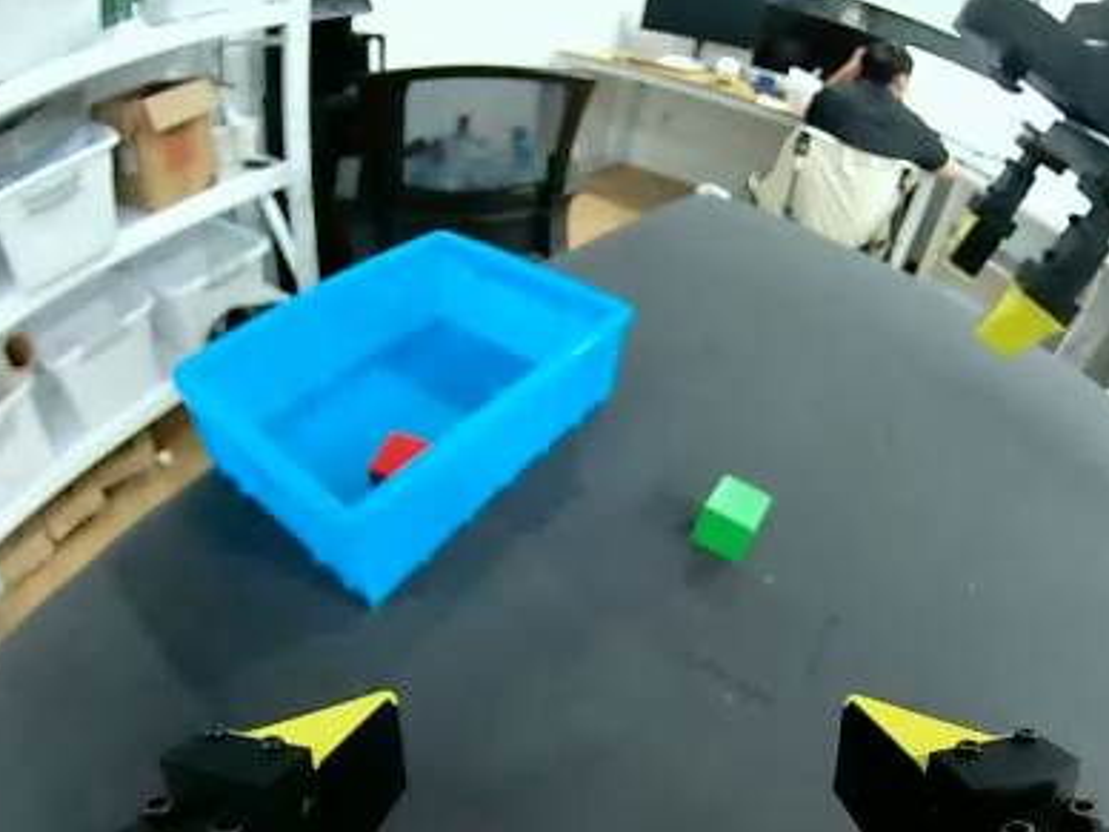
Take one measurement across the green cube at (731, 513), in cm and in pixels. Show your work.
Real size ≈ 3.9 cm
Endpoints: (714, 549), (746, 485)
Size in the image = √((746 - 714)² + (549 - 485)²) = 72 px
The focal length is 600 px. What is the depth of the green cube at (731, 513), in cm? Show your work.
Distance = focal length × real size / size in the image = 600 × 3.9 / 72 = 32.5 cm
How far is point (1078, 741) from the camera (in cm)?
26.7
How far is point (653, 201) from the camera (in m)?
2.81
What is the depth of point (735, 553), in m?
0.32
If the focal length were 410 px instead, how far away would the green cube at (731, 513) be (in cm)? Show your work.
Distance = focal length × real size / size in the image = 410 × 3.9 / 72 = 22.2 cm
